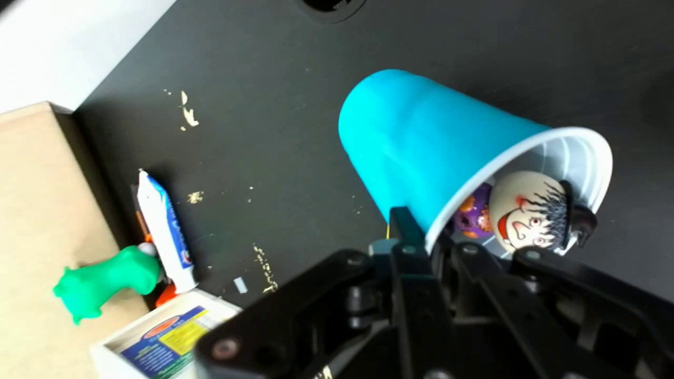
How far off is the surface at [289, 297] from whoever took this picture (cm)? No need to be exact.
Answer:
10 cm
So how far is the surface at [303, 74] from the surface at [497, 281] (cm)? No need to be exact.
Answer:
27 cm
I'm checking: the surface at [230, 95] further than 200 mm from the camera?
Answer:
yes
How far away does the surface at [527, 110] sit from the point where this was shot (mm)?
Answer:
242 mm
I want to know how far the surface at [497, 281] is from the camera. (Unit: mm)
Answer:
102 mm
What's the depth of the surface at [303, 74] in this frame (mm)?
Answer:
329 mm
